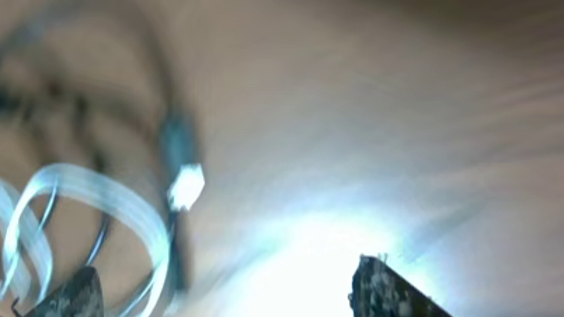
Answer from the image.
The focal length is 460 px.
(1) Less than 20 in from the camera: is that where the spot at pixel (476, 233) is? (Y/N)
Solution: Y
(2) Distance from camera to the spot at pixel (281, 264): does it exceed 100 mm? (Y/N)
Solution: Y
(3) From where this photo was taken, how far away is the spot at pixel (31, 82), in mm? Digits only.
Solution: 243
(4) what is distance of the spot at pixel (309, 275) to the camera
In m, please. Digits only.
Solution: 0.224
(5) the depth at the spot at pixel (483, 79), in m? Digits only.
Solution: 0.193
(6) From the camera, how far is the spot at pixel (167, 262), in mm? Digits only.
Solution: 242
